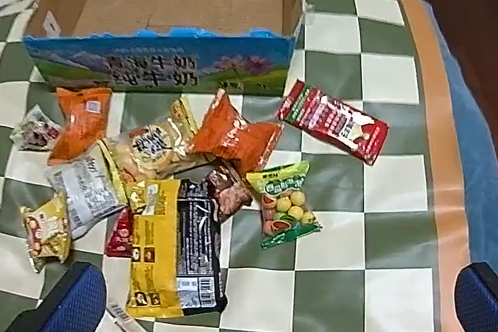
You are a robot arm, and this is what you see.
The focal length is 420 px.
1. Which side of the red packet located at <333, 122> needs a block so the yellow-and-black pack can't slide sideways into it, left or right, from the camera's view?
Left.
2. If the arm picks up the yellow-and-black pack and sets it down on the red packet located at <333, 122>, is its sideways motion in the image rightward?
Yes.
